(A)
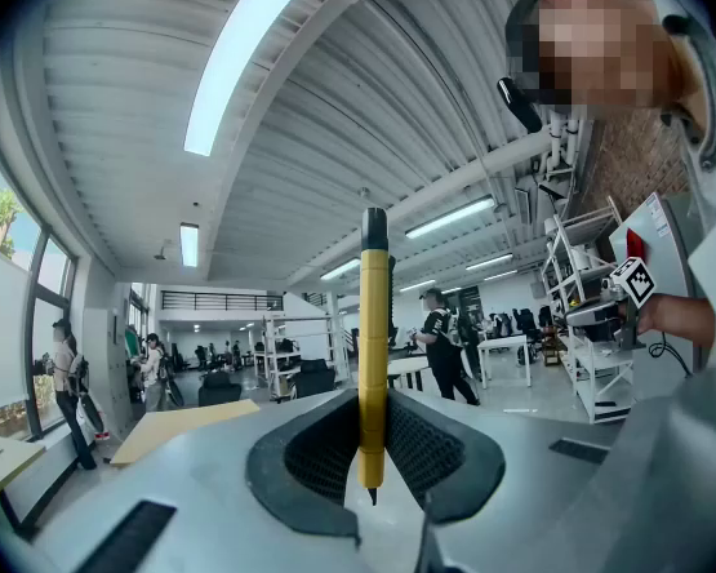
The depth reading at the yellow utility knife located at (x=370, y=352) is 0.09 metres.
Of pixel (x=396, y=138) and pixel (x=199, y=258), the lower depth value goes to pixel (x=396, y=138).
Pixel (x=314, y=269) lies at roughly 4.02 metres from the camera.
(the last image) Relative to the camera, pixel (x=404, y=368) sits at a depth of 2.33 metres.
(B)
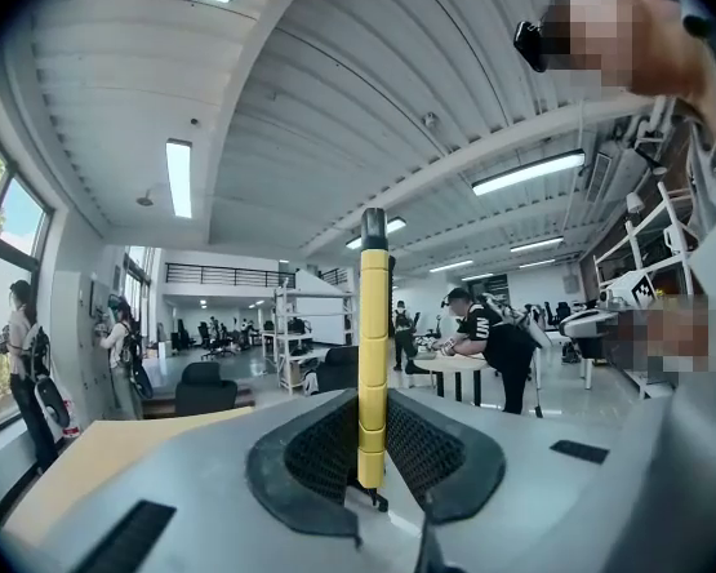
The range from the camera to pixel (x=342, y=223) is 3.12 metres.
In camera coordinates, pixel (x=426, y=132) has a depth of 1.49 metres.
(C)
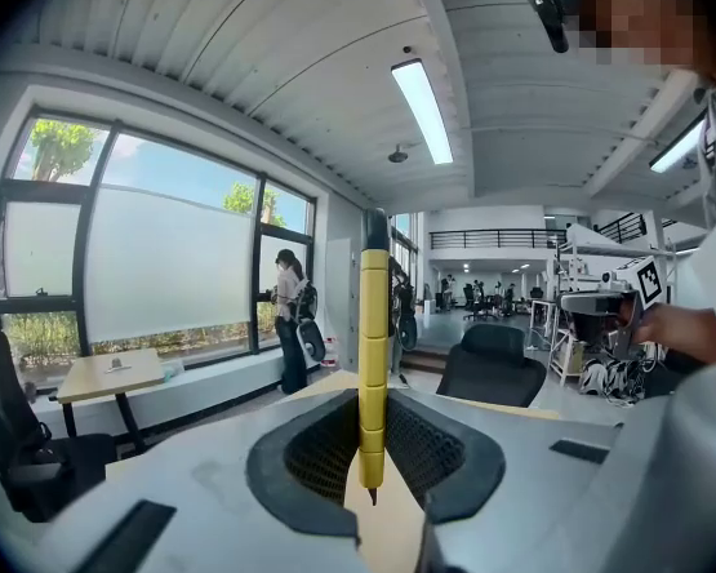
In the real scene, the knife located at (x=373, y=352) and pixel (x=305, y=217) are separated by 3.17 metres, point to point.
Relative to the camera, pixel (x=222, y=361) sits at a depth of 1.83 metres.
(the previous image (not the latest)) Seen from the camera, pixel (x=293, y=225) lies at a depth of 3.17 metres.
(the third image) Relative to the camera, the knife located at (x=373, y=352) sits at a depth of 0.09 metres.
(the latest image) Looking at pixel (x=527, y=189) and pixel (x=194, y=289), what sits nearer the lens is pixel (x=194, y=289).
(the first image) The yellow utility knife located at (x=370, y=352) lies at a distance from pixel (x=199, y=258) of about 4.16 metres.
